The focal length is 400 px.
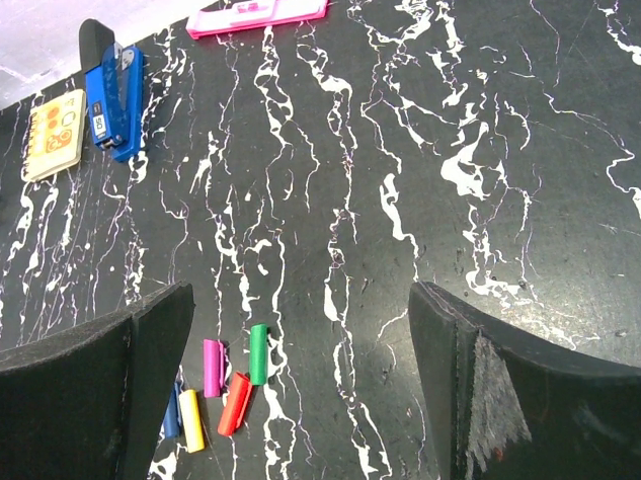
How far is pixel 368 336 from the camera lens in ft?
0.873

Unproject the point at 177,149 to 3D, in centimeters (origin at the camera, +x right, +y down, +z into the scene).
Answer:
(-14.1, -8.9, 39.3)

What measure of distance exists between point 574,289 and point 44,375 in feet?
0.831

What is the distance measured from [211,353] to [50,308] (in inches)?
8.39

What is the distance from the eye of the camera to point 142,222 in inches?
14.99

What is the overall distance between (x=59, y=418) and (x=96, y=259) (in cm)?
36.5

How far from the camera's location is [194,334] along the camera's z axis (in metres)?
0.319

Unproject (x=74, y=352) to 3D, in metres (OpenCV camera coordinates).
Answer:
(-0.048, 0.022, 0.077)

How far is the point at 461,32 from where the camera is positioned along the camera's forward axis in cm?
31.0

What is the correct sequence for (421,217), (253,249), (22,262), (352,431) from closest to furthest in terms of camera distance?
(352,431) → (421,217) → (253,249) → (22,262)

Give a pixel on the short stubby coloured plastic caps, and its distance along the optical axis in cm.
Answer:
[258,353], 28.2 cm

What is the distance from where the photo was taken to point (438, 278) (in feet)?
0.852

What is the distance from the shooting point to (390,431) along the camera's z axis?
0.797 ft

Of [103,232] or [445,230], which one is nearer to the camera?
[445,230]

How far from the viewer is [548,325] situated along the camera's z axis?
0.228 m

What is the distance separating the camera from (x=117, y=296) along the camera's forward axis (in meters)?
0.364

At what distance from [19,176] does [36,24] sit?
0.182 meters

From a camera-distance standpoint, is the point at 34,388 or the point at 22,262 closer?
the point at 34,388
